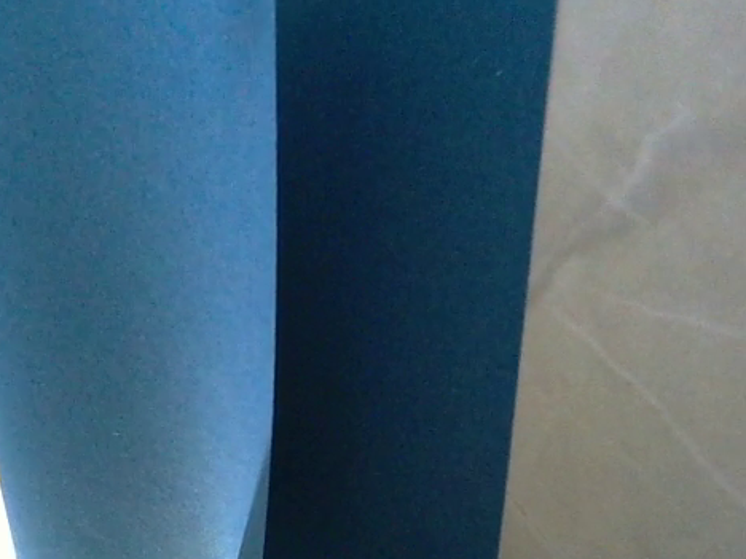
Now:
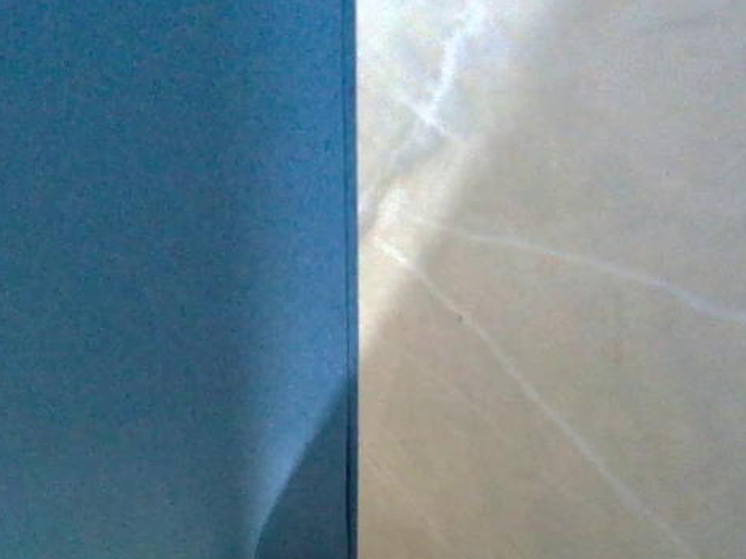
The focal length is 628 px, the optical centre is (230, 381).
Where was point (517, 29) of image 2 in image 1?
[726, 130]
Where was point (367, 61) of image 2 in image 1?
[557, 143]
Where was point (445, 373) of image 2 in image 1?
[608, 433]
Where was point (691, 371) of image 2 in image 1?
out of view
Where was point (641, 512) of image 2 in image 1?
out of view
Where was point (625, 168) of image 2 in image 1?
out of view
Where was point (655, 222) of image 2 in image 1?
out of view
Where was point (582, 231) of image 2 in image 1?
out of view
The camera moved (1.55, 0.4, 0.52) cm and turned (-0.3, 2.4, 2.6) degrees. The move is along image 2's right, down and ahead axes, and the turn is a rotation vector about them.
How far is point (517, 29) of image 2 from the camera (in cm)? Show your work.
Match in image 1: (726, 130)
Lens distortion: small
Without the rotation = (726, 130) rotated by (0.3, -2.4, -2.6) degrees = (674, 113)
Parallax in x = 674 - 517 = 157 px
Pixels from centre = 674 - 230 = 444 px
Depth = (focal length * move right - pixels from centre * move ahead) / parallax = (628 * 1.55 - 444 * 0.52) / 157 = (973.4 - 230.88) / 157 = 742.52 / 157 = 4.7 cm
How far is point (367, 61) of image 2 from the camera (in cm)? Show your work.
Match in image 1: (557, 143)
Lens distortion: small
Without the rotation = (557, 143) rotated by (0.3, -2.4, -2.6) degrees = (514, 130)
Parallax in x = 514 - 367 = 147 px
Pixels from centre = 514 - 230 = 284 px
Depth = (focal length * move right - pixels from centre * move ahead) / parallax = (628 * 1.55 - 284 * 0.52) / 147 = (973.4 - 147.68) / 147 = 825.72 / 147 = 5.6 cm
